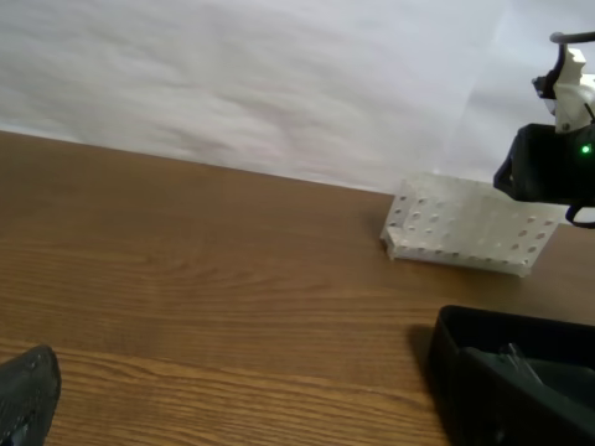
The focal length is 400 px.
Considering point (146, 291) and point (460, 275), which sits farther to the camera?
point (460, 275)

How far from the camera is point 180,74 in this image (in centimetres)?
55.1

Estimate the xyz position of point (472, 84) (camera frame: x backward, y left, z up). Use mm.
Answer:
(-598, -246, 196)

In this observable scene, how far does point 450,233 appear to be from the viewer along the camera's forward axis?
49.7 cm

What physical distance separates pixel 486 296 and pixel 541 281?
0.10 m

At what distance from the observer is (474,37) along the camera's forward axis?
0.57 m

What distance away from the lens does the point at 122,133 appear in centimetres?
58.5

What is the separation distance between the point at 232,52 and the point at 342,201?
263 mm

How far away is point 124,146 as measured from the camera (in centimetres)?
59.6

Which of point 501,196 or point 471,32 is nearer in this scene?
point 501,196

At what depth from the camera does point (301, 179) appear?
0.65m

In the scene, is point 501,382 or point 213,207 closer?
point 501,382

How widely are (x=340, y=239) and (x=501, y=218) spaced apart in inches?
7.26

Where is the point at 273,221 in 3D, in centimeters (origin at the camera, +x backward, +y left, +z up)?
(-51.6, 3.2, 0.2)

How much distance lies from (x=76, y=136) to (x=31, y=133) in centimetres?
7.0

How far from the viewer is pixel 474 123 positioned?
62.5 centimetres

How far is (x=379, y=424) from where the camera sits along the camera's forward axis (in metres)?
0.30

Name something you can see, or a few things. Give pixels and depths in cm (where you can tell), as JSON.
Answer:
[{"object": "rack", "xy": [471, 227], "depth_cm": 49.5}, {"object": "tray", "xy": [538, 377]}]
